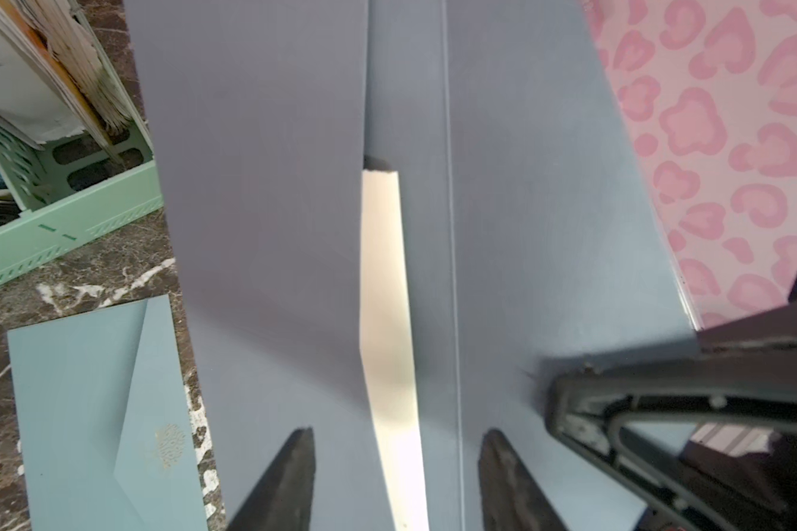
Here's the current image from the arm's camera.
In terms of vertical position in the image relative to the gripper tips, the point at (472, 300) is further up.
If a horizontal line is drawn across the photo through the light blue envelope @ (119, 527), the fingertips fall above it.
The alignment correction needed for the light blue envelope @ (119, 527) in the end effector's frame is 21.3 centimeters to the left and 24.3 centimeters down.
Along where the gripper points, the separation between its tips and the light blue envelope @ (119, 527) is 11.2 centimeters.
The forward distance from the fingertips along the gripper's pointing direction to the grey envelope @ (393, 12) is 4.0 centimeters.
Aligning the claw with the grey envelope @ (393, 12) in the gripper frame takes 0.1 centimeters to the left and 8.8 centimeters up.
